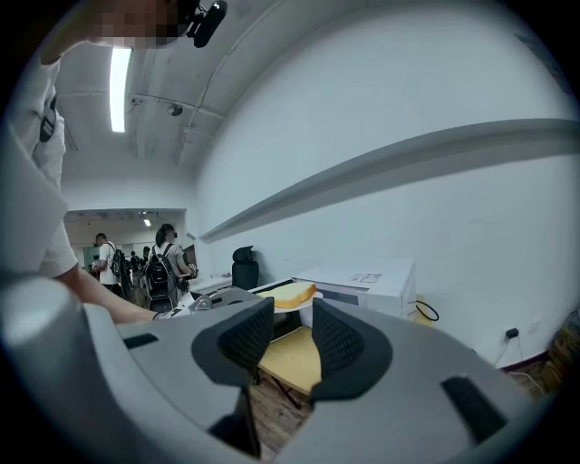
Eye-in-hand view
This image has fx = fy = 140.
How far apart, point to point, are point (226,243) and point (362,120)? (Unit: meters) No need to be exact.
2.02 m.
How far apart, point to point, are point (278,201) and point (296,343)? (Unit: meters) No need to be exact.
0.98 m.
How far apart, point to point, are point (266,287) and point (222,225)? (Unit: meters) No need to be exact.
1.44 m.
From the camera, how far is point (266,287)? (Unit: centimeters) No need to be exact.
53 cm.
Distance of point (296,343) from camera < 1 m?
Yep.
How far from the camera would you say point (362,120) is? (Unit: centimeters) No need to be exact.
54 cm.
